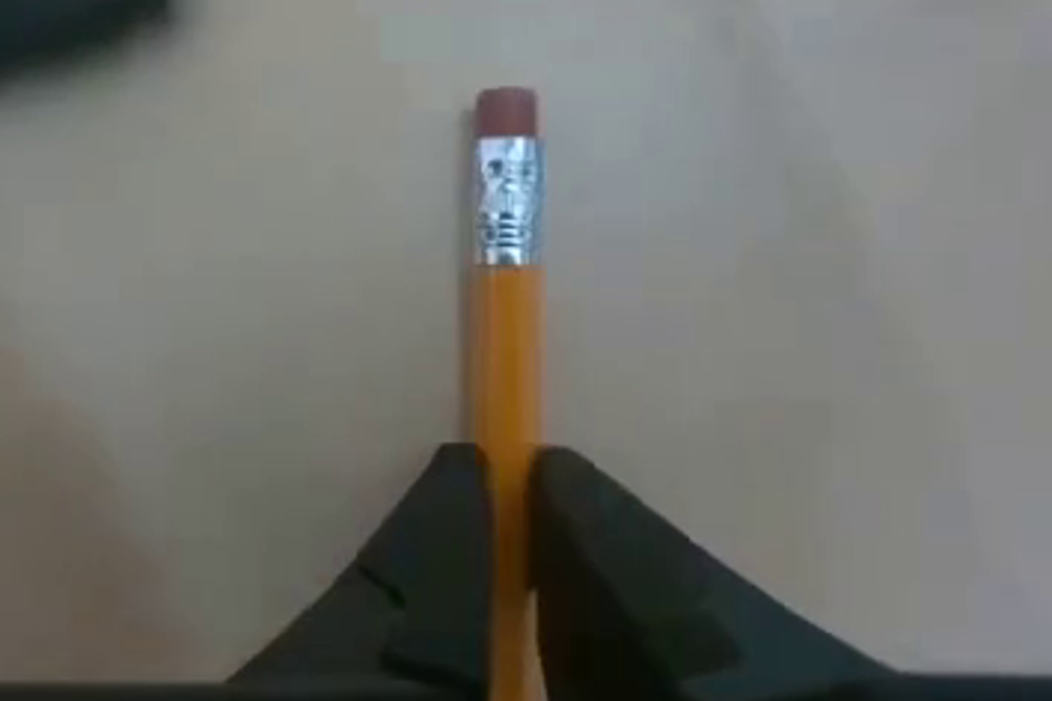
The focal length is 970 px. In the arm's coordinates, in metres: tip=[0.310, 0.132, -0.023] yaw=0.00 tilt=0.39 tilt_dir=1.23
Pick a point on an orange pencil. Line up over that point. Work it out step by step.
Orange pencil: at (500, 343)
Where the gripper would land: (500, 481)
Error right in the image: about -0.001 m
Error up in the image: about 0.016 m
Image right, in the arm's axes = (cos(yaw), sin(yaw)) = (cos(0.00), sin(0.00)) = (1.000, 0.000)
Image up, in the arm's axes = (-sin(yaw), cos(yaw)) = (0.000, 1.000)
Move = error right * image right + error up * image up = -0.001 * (1.000, 0.000) + 0.016 * (0.000, 1.000) = (-0.001, 0.016) m
New position = tip + move = (0.310, 0.132) + (-0.001, 0.016) = (0.309, 0.148) m
Distance to move = sqrt((-0.001)^2 + 0.016^2) = 0.016 m
Lined up before the move (within 0.02 m)? 0.016 < 0.02, so yes
